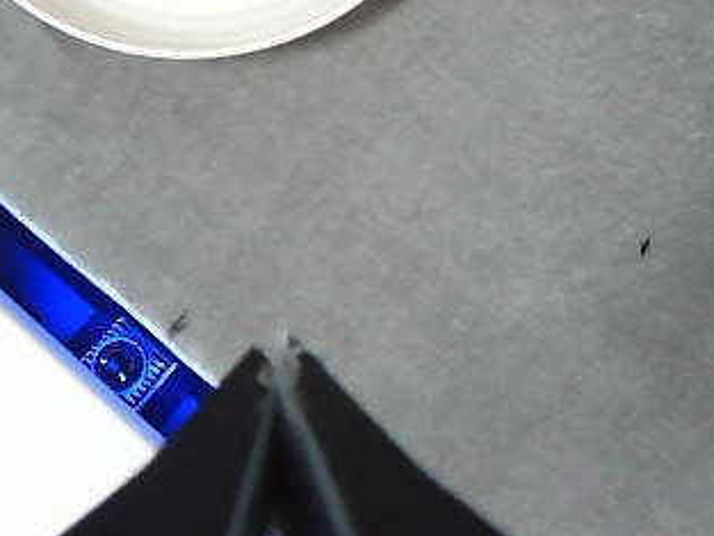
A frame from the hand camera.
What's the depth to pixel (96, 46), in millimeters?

The depth is 362 millimeters.

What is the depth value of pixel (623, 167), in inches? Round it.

Close to 14 inches.

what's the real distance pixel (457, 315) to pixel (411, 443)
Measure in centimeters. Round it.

roughly 5 centimeters

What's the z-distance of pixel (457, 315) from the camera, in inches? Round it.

Roughly 14 inches.

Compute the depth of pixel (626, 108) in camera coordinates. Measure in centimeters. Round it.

Estimated at 36 centimeters.

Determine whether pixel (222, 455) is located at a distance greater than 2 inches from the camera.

Yes.

